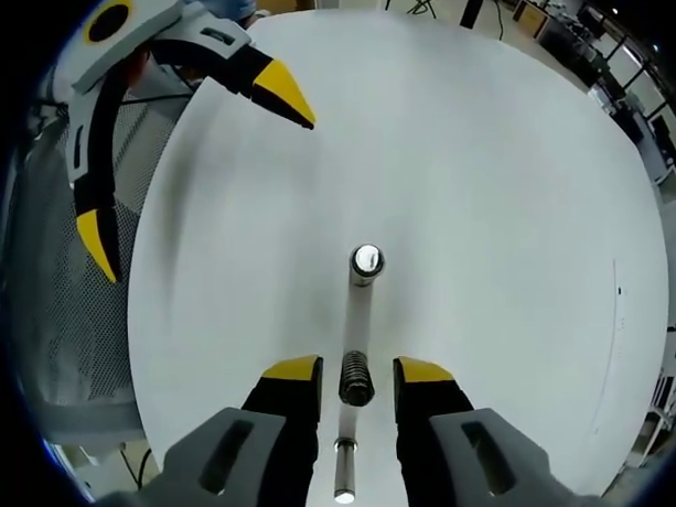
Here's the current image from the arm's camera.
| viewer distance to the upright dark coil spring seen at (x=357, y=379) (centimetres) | 9.5 |
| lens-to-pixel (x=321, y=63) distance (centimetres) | 20.0 |
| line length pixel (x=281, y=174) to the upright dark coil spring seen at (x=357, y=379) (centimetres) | 15.0 |
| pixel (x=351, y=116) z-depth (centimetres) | 17.9 |
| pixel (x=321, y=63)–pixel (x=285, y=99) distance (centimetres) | 15.5 |
